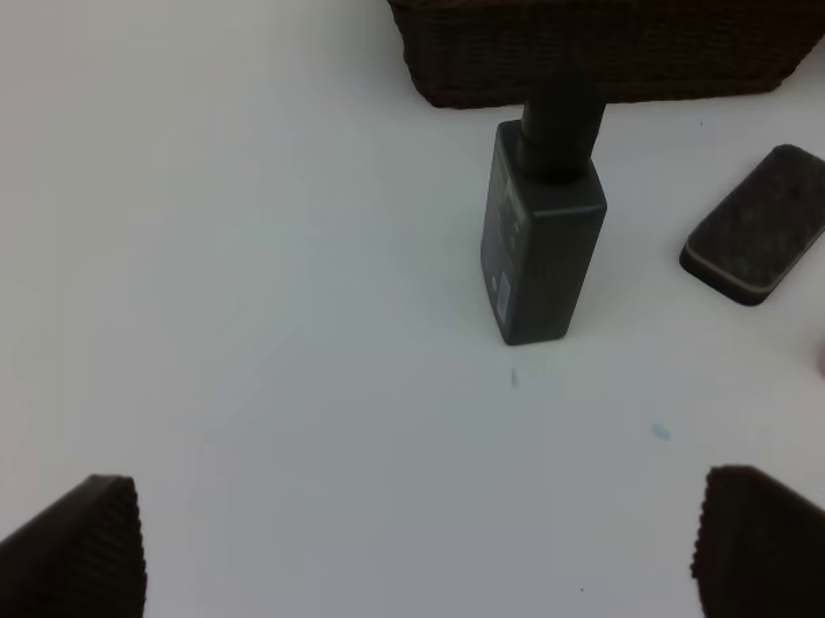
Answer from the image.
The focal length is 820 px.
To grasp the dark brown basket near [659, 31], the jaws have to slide right.
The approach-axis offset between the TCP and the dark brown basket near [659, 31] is 38.4 centimetres.
